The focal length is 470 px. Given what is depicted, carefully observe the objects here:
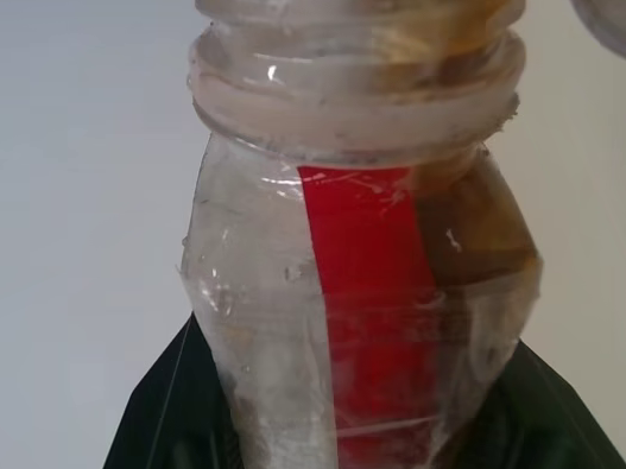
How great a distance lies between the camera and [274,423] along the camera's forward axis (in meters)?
0.064

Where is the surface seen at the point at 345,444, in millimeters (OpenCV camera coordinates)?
(4, 29, 64)

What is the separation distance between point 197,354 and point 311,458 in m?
0.022

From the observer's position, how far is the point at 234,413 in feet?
0.215

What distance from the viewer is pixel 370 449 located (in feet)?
0.210

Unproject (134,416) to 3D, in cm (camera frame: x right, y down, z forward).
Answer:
(-2.4, 2.4, 6.1)

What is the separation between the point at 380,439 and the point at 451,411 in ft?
0.035

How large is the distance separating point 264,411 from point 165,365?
0.017 m

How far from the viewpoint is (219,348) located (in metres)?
0.066

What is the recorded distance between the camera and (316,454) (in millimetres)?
65

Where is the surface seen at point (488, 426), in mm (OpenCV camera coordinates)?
(25, 28, 68)

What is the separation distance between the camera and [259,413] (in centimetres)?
6.4

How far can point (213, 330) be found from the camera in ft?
0.217

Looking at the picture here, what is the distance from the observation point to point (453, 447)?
0.230 ft

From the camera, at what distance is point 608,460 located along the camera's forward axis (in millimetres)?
63
